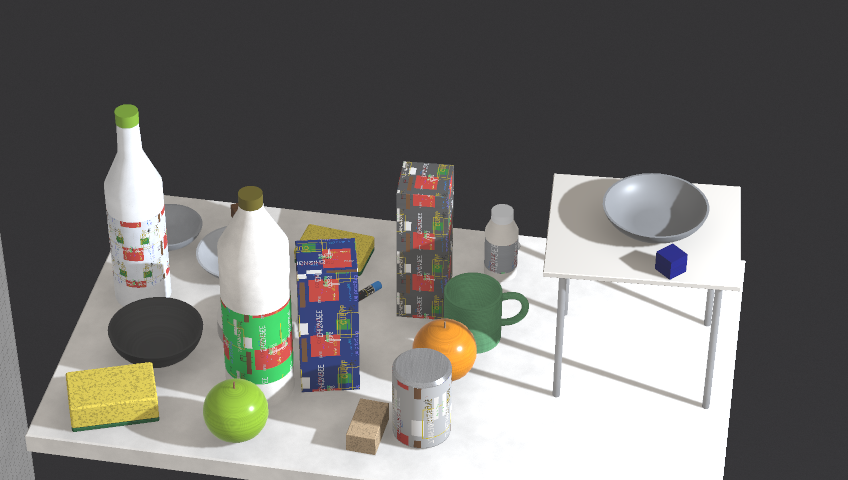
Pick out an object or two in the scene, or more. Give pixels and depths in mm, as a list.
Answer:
- bowl (655,207): 2840 mm
- box (367,426): 2803 mm

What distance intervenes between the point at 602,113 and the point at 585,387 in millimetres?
1738

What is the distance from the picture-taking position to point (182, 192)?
14.302 feet

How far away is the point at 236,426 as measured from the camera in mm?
2774

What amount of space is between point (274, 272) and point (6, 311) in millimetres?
807

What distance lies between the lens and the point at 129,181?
289.8 cm

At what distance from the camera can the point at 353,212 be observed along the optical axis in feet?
14.148

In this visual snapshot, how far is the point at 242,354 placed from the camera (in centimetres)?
281.8

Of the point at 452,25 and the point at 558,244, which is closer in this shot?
the point at 558,244

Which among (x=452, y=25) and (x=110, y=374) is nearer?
(x=110, y=374)

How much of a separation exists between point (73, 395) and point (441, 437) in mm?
467

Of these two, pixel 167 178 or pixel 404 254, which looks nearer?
pixel 404 254

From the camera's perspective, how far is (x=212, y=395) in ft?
9.149

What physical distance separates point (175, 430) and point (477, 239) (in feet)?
1.812

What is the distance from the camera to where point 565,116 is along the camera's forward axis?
14.984ft

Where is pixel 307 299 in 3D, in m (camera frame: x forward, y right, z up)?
(2.797, -0.145, -0.074)

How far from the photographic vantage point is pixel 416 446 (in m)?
2.806

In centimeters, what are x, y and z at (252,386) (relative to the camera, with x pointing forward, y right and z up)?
(279.9, -21.4, -18.3)
